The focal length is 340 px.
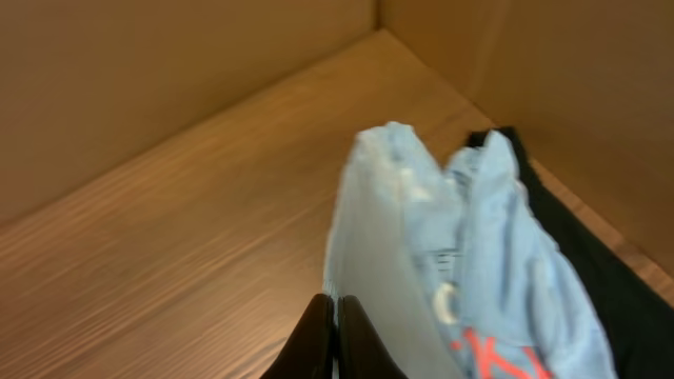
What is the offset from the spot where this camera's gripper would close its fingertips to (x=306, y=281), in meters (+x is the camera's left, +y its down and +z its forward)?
(0.025, 0.053, 0.225)

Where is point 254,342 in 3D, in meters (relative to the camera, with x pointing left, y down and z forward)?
(0.070, 0.135, 0.298)

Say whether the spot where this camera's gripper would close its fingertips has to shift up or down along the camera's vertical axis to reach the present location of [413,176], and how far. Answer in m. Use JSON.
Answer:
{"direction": "up", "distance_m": 0.046}

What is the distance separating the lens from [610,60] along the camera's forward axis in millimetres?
261

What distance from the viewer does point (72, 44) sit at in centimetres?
27.4

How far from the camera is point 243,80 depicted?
40.2 centimetres

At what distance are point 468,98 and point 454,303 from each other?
247mm

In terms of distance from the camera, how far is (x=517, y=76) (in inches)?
13.22

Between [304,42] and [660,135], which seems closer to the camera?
[660,135]

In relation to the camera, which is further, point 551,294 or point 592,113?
point 592,113

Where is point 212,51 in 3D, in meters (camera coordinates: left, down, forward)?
(0.125, -0.141, 0.350)

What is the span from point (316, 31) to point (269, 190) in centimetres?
20.5

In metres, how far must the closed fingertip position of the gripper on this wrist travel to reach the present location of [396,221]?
0.222

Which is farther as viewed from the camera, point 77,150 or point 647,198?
point 77,150

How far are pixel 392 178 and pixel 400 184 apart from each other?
0.033 feet

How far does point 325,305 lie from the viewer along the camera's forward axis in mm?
84

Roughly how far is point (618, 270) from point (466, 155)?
17.1cm

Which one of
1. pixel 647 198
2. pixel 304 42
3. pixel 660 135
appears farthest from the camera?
pixel 304 42

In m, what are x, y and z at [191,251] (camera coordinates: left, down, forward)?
(0.141, 0.062, 0.336)

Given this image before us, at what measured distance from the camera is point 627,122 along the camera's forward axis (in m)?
0.273

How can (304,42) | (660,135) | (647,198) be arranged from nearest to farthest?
1. (660,135)
2. (647,198)
3. (304,42)

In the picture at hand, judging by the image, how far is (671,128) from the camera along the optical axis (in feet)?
0.825

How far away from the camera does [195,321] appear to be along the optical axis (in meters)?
0.307

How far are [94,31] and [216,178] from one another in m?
0.166

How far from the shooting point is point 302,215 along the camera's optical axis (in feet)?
1.149

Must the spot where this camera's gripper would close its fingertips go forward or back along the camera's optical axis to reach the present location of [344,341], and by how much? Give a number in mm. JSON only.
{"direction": "back", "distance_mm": 28}

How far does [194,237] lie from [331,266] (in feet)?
0.465
